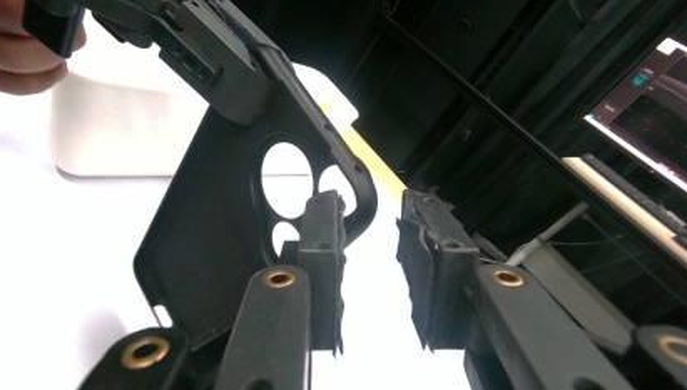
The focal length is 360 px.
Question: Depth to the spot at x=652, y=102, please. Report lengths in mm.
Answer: About 1286 mm.

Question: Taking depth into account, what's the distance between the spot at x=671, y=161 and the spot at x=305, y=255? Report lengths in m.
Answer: roughly 1.657 m

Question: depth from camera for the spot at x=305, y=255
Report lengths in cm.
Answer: 7.3 cm or so.

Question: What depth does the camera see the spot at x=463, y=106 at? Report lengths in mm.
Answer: The camera is 1456 mm from the spot at x=463, y=106.

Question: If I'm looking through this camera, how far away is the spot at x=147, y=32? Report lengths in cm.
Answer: Roughly 11.8 cm.

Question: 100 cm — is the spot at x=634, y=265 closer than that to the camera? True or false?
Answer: False

